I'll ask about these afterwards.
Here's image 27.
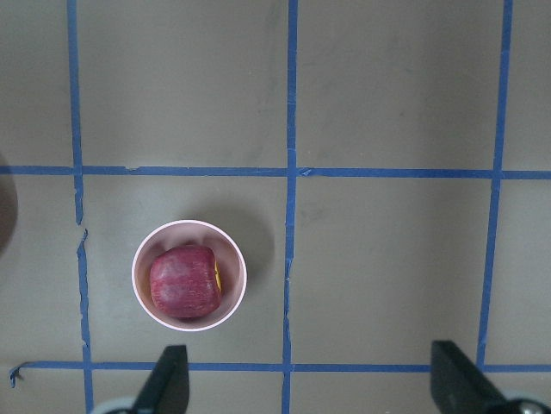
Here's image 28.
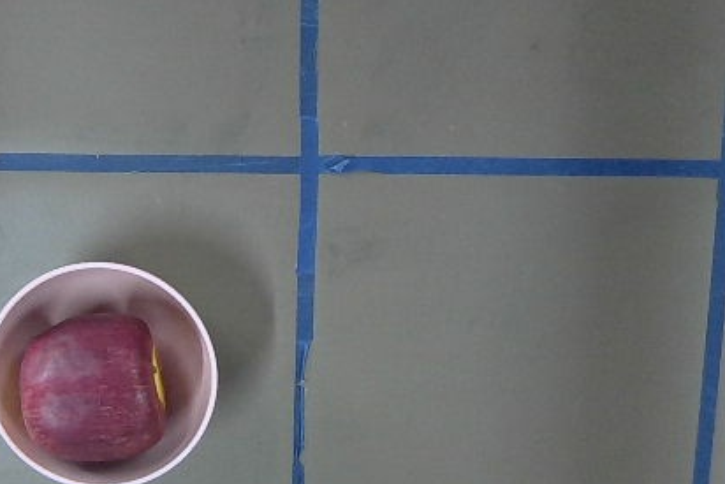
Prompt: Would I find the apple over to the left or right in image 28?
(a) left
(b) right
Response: a

